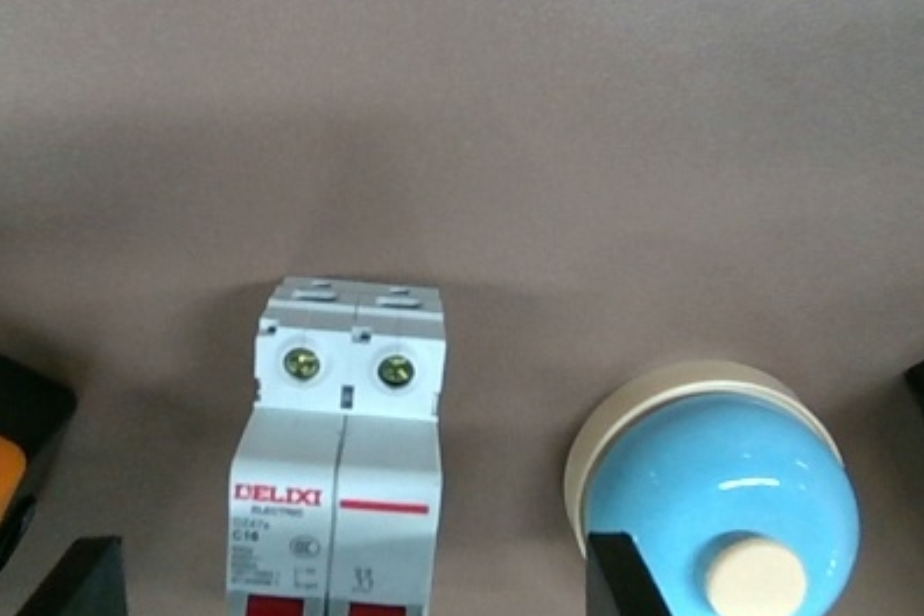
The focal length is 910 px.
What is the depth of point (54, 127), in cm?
20.2
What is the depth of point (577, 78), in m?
0.199
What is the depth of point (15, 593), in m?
0.228
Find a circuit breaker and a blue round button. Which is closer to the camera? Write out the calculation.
Circuit breaker: pixel (339, 498), depth ≈ 15.1 cm
Blue round button: pixel (710, 509), depth ≈ 18.2 cm
Compare the depths: 15.1 < 18.2
Closer to the camera: circuit breaker
